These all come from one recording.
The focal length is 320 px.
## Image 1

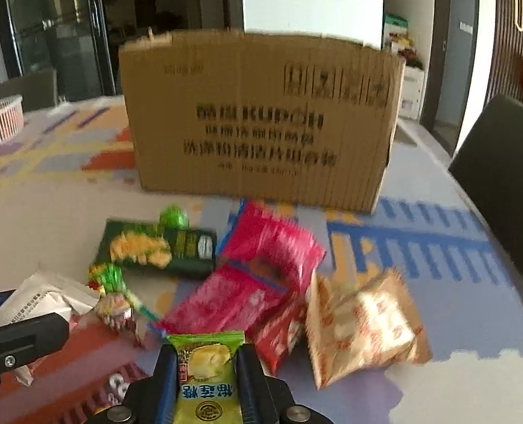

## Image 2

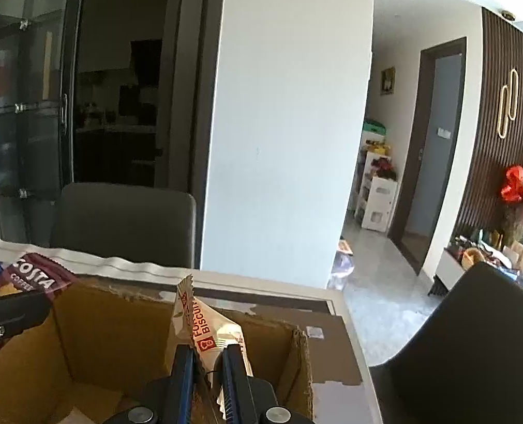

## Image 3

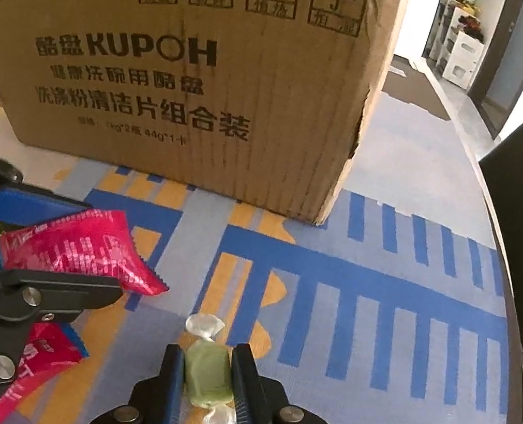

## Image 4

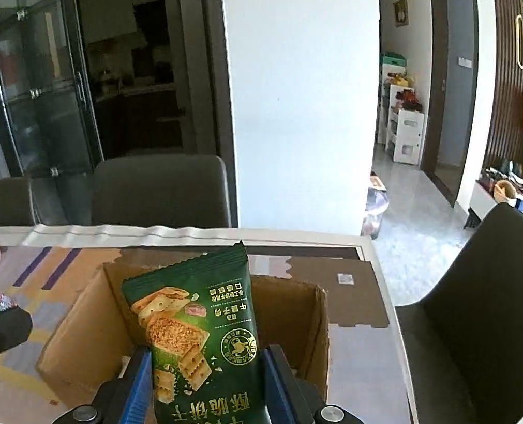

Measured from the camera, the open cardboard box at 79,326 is 249 millimeters away.
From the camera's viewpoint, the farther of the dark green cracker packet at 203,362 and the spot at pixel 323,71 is the spot at pixel 323,71.
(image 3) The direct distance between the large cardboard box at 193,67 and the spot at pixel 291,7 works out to 48 millimeters.
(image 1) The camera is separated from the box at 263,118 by 252 millimeters.
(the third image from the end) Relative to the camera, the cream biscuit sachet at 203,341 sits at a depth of 106 millimeters.
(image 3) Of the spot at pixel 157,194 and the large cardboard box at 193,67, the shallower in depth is the large cardboard box at 193,67.
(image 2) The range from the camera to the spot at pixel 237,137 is 1247 millimeters.
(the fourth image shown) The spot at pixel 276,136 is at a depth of 1304 millimeters.
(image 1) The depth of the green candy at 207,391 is 90 millimeters.
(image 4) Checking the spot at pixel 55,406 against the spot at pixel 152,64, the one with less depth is the spot at pixel 55,406.
